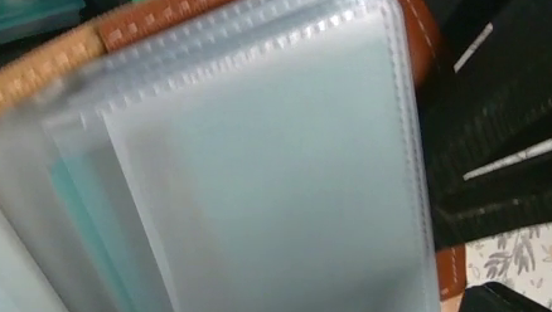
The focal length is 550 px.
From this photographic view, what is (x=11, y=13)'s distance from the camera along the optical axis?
0.406 m

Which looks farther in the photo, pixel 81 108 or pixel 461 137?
pixel 461 137

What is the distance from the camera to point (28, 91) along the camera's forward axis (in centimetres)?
7.2

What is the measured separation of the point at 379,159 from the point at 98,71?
0.161 feet

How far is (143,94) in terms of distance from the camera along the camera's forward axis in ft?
0.246

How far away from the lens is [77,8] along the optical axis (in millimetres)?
424

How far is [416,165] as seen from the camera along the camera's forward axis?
100 mm

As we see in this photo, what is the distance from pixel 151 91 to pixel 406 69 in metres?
0.044

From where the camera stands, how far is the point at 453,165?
102mm

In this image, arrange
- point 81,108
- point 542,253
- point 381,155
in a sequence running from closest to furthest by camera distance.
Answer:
point 81,108
point 381,155
point 542,253

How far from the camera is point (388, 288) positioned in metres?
0.107

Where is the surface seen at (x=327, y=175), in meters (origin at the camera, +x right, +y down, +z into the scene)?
(0.008, 0.003, 0.093)

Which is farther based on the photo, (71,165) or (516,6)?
(516,6)

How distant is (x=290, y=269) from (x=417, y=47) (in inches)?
1.79

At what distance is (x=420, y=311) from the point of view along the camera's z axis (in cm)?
11.2

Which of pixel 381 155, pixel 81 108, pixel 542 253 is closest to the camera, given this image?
pixel 81 108

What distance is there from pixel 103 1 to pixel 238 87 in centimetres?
35.1

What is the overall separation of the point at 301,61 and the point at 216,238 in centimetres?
3.1

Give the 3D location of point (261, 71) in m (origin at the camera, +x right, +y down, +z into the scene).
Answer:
(-0.002, -0.013, 0.081)

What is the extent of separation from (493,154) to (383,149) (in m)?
0.025

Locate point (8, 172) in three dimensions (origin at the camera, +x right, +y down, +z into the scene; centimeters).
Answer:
(-3.7, 0.2, 7.1)

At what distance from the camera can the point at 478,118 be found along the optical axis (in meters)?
0.097

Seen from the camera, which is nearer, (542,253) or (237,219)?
(237,219)
